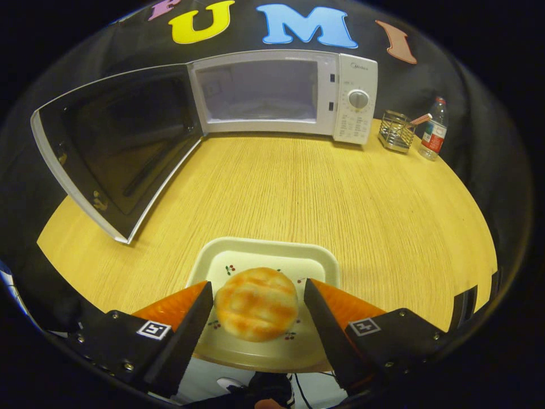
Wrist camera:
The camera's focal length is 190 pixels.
Input: What distance separates pixel (252, 88) from the camera?
Output: Looks like 33.1 centimeters.
Input: Give an estimate of the distance between pixel (396, 190) and pixel (342, 271).
Output: Around 20.0 centimeters, point to point.
Input: how far is it pixel (110, 209) to pixel (208, 193)
Output: 15.4 centimeters
Input: What depth would a depth sensor at the camera report for pixel (396, 190)?
Output: I'd estimate 27.0 centimeters.
Input: What is the depth value of pixel (208, 193)?
Output: The depth is 28.0 centimeters.
Input: Depth estimate for pixel (319, 293), please.
Output: I'd say 11.9 centimeters.
